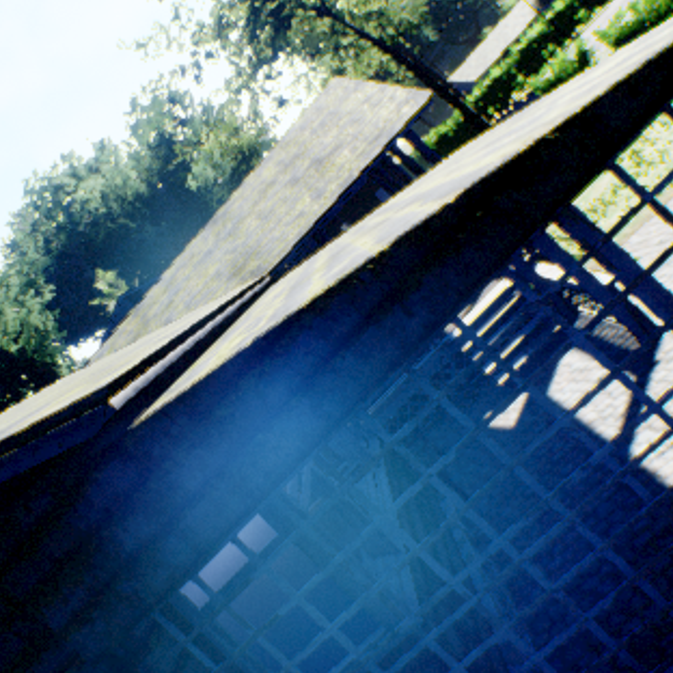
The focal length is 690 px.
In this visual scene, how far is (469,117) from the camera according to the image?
44480mm

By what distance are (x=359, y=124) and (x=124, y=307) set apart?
2598cm

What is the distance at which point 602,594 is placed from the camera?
23.0 feet

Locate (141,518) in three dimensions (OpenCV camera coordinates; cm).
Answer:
(-104, 96, 353)

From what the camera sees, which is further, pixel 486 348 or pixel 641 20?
pixel 641 20

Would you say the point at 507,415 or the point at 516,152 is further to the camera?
the point at 507,415

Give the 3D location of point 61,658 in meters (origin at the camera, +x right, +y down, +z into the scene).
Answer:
(-1.77, 2.07, 4.19)

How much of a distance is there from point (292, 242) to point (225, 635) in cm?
932

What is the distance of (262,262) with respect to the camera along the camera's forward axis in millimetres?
13802

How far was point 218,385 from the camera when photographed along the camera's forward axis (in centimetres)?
343

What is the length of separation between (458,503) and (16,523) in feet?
8.17

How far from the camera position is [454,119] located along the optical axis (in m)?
63.1

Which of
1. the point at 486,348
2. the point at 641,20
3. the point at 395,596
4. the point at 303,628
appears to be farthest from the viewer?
the point at 641,20

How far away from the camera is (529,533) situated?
8.73 m

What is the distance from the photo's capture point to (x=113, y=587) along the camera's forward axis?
358cm

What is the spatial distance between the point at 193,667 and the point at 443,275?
2.99 m

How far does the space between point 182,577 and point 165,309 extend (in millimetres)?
13701

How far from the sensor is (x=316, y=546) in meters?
4.65

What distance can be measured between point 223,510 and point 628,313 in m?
7.90

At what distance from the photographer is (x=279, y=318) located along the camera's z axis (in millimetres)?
3554

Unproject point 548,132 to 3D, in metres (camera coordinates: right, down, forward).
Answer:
(0.91, -0.91, 3.28)

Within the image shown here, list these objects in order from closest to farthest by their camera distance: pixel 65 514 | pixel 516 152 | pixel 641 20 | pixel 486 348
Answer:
pixel 516 152
pixel 65 514
pixel 486 348
pixel 641 20

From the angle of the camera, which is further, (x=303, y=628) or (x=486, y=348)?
(x=303, y=628)
